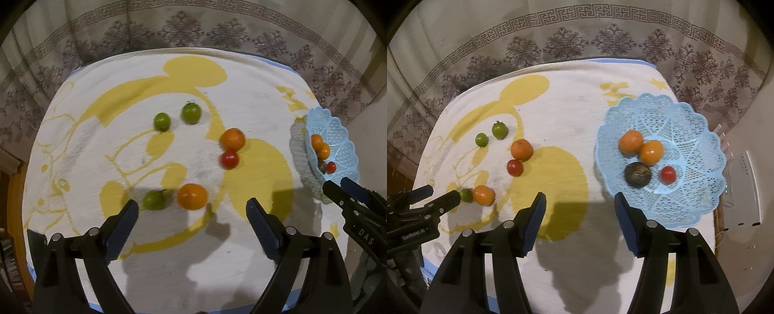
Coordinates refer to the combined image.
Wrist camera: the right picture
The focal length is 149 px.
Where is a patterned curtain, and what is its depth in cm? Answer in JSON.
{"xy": [580, 40], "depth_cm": 36.5}
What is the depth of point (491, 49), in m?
0.334
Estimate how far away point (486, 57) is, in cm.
35.8
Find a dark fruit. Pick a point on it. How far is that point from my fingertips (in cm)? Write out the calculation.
Where the fingertips would meet: pixel (580, 199), depth ≈ 12.9 cm
Dark fruit: pixel (637, 174), depth ≈ 19.1 cm
Forward = object depth − fingertip depth = 19.1 − 12.9 = 6.2 cm
Right of the fingertips ≈ 7.8 cm
Down from the fingertips ≈ -1.5 cm
Distance = √(forward² + right² + down²) = √(6.2² + 7.8² + (-1.5)²) = 10.1 cm
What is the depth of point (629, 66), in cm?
33.8
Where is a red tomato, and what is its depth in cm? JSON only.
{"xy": [668, 175], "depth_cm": 18.8}
